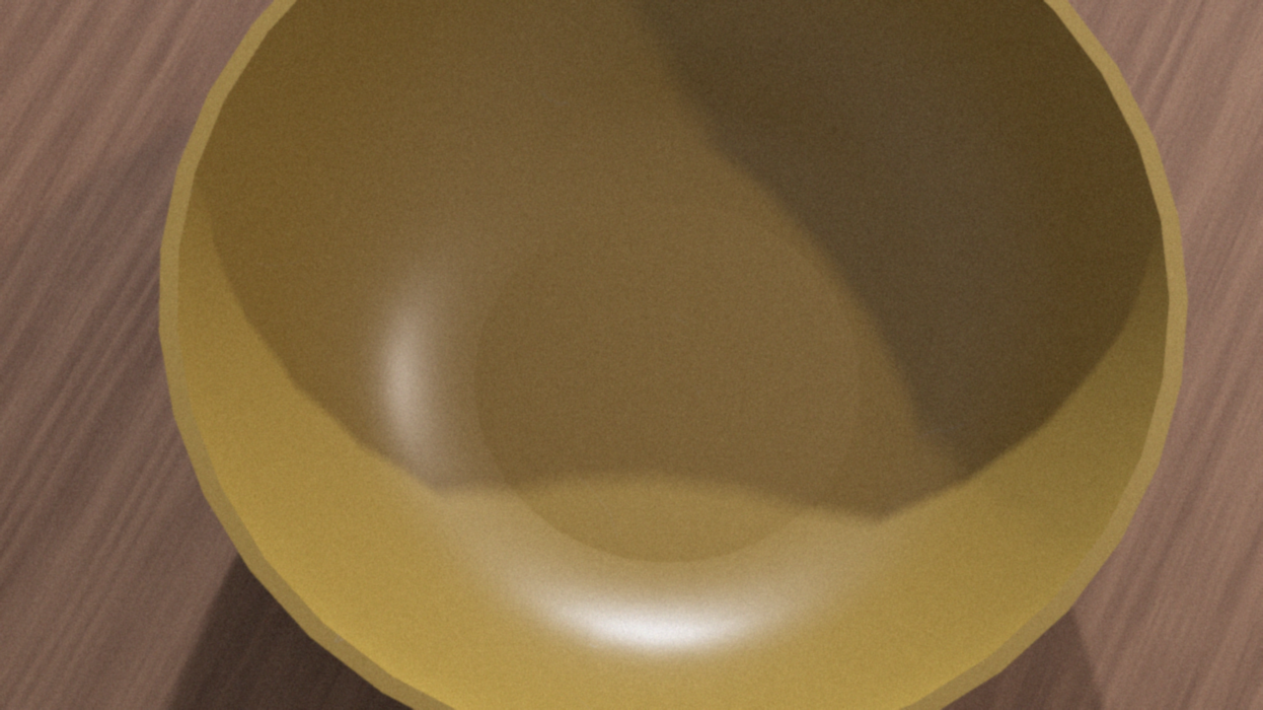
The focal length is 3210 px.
Camera-to-bowl at 673,340 range, in centimetres?
Answer: Approx. 57.0 cm.
What is the Euclidean distance between the spot at pixel 284,575 and the bowl at 673,340, in centimetres?
Answer: Approx. 9.6 cm.
Depth reading at the spot at pixel 269,209, in centimetres?
Answer: Approx. 55.0 cm.
Estimate depth: the spot at pixel 795,392. Use centimetres.
Answer: Approx. 56.7 cm.
distance from camera to the spot at pixel 773,494, in centimetres?
Answer: Approx. 56.0 cm.
